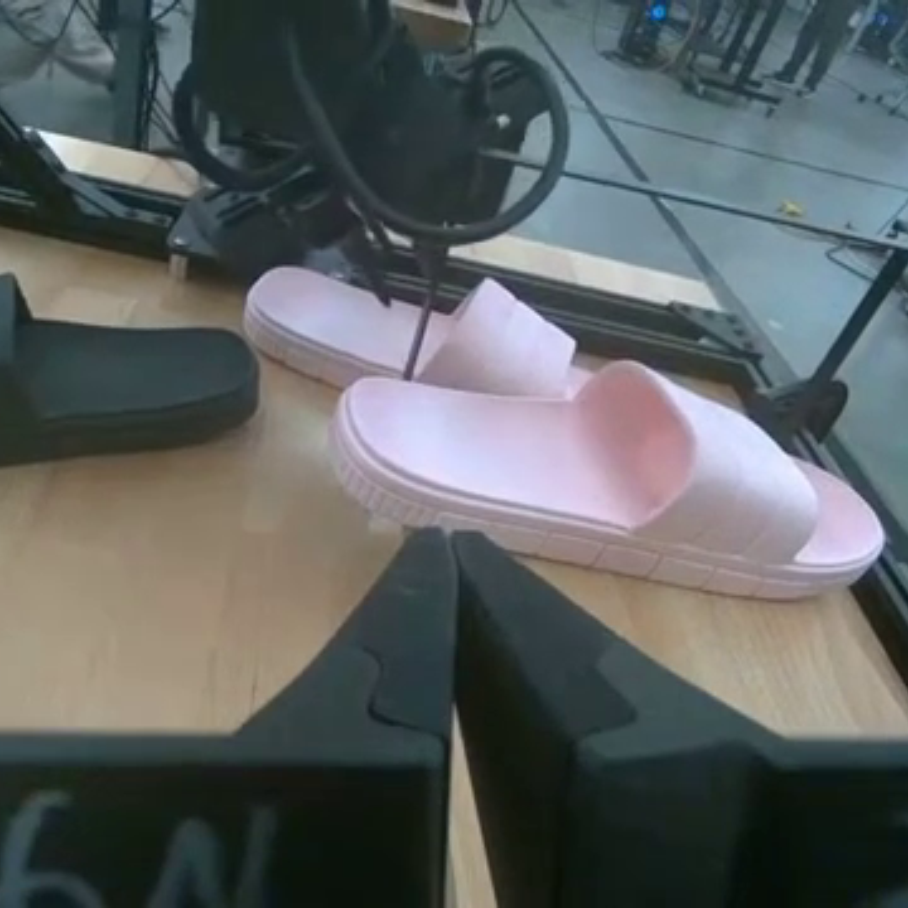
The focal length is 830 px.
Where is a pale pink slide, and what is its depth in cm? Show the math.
Pixel: (624, 480)
Endpoints: (592, 565), (632, 364)
Size in pixels = √((632 - 592)² + (565 - 364)²) = 205 px
True size ≈ 9.1 cm
Distance from the camera = focal length × true size / size in pixels = 830 × 9.1 / 205 = 36.8 cm
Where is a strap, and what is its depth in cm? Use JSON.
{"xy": [505, 351], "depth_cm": 46.5}
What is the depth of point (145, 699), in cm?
30.9
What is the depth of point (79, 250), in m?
0.561
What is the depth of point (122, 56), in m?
1.743
